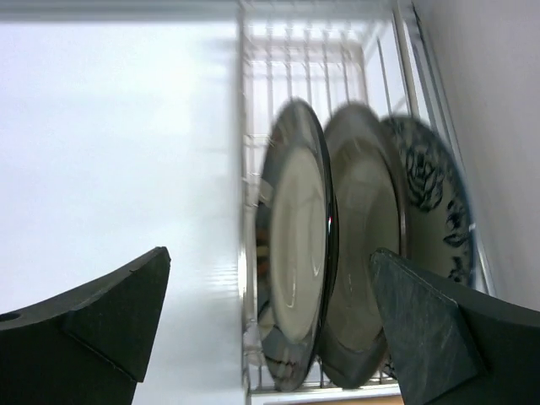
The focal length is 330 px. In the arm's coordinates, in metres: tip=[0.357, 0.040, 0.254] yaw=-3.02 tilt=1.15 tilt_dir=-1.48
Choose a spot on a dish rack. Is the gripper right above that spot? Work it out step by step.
Dish rack: pixel (331, 54)
Where the gripper would land: (258, 285)
Error right in the picture ≈ 0.105 m
Error up in the picture ≈ 0.331 m
Picture right, in the arm's axes = (cos(yaw), sin(yaw)) = (cos(-3.02), sin(-3.02)) = (-0.993, -0.121)
Picture up, in the arm's axes = (-sin(yaw), cos(yaw)) = (0.121, -0.993)
Move = error right · picture right + error up · picture up = 0.105 · (-0.993, -0.121) + 0.331 · (0.121, -0.993) = (-0.064, -0.341) m
New position = tip + move = (0.357, 0.040) + (-0.064, -0.341) = (0.293, -0.301) m
Distance to move = √((-0.064)² + (-0.341)²) = 0.347 m
Lined up (within 0.02 m)? 0.347 ≥ 0.02, so no
